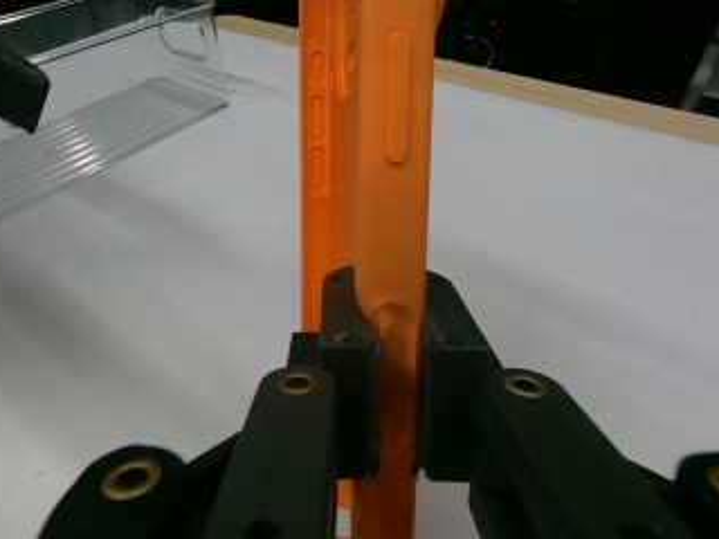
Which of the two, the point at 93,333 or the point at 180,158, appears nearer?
the point at 93,333

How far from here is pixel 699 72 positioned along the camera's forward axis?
1.297 m

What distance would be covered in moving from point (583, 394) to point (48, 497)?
0.192m

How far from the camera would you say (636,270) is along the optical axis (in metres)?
0.233

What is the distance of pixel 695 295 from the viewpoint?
0.221m

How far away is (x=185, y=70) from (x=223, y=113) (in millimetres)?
45

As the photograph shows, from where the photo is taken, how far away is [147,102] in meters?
0.374

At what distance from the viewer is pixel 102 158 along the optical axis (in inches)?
12.47

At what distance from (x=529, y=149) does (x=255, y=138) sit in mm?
182

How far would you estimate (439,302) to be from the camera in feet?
0.282

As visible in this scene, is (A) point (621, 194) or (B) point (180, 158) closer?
(A) point (621, 194)

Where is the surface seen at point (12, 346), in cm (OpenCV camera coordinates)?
(-15.1, 3.4, 20.4)

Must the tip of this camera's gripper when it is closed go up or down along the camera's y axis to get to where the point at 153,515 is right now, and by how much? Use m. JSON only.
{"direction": "down", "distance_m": 0.018}

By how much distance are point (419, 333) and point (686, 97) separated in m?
1.597

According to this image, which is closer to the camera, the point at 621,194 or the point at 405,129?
the point at 405,129

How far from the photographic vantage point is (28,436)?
174 mm

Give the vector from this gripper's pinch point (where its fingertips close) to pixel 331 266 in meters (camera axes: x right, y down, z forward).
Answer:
(-0.011, -0.007, 0.017)

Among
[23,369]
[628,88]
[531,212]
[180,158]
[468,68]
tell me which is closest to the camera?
[23,369]

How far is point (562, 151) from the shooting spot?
315 millimetres

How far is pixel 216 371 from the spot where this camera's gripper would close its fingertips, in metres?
0.107

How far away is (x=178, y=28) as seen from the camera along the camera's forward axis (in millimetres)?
339

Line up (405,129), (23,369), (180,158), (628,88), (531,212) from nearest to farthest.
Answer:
(405,129), (23,369), (531,212), (180,158), (628,88)

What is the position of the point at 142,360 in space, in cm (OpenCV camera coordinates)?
(-9.0, 3.8, 19.9)

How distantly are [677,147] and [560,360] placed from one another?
0.668 ft

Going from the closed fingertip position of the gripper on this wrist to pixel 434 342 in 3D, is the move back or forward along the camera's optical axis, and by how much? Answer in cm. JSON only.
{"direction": "back", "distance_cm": 3.9}

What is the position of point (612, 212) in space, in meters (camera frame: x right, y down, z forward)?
(0.134, -0.031, 0.266)

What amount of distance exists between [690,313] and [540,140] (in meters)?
0.154
